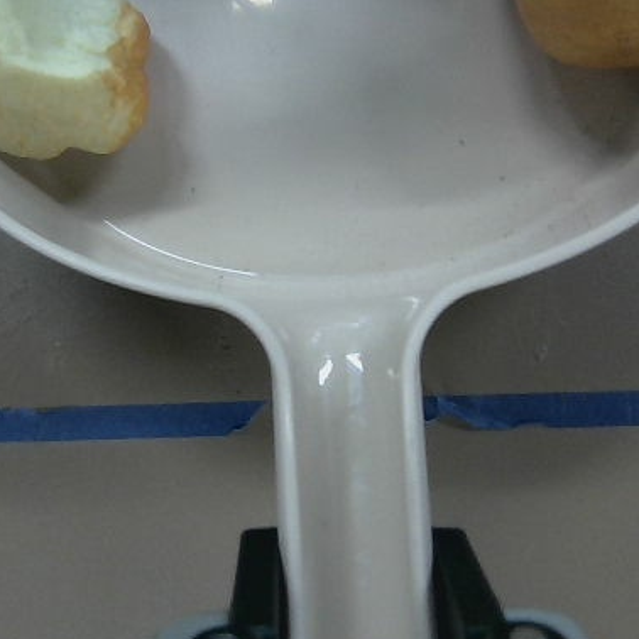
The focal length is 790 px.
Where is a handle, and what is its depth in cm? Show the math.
Pixel: (352, 494)
Edge pixels: (279, 506), (426, 499)
Size in pixels = sqrt((426 - 279)**2 + (506 - 499)**2) = 147 px
Real size ~ 2.8 cm
Depth = focal length * real size / size in pixels = 790 * 2.8 / 147 = 15.0 cm
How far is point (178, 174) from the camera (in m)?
0.232
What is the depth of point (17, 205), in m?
0.199
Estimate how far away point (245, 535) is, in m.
0.157
